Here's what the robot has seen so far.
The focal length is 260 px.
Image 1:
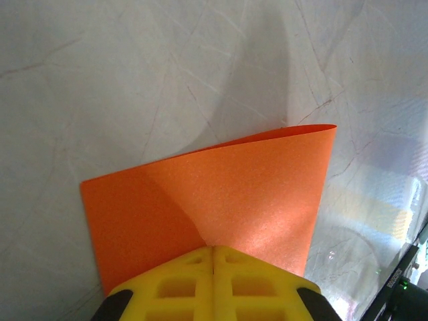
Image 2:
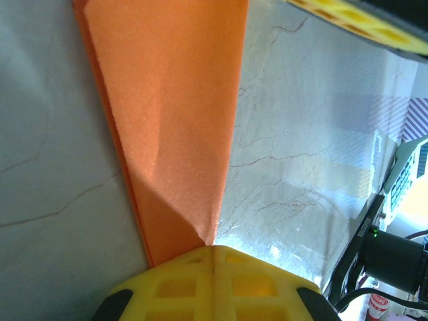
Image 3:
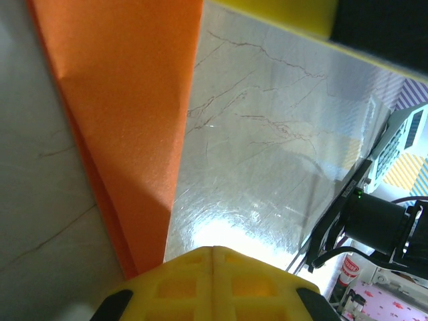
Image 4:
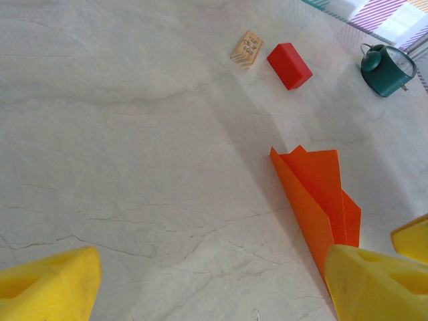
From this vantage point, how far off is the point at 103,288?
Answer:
Estimated at 18.0 cm.
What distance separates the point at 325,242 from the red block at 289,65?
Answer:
It's about 23.8 cm.
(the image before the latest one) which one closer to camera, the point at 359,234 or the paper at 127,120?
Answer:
That would be the paper at 127,120.
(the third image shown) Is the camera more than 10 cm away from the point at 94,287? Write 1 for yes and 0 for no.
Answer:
0
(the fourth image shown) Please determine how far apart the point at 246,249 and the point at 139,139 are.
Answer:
approx 14.1 cm
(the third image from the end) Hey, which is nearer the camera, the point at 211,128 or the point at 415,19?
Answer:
It's the point at 415,19.
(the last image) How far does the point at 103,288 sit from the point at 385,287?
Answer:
17.5 cm or so.
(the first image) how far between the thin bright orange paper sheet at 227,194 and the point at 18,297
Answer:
Around 6.0 cm, point to point.
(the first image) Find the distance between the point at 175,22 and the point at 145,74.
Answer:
I'd say 1.4 cm.
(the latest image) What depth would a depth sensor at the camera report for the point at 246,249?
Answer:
Depth: 24.2 cm.
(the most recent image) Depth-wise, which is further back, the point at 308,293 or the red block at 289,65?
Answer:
It's the red block at 289,65.
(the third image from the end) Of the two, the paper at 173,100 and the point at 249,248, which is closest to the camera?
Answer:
The paper at 173,100 sits closer.
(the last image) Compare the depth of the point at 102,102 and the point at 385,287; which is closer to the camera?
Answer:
That would be the point at 385,287.
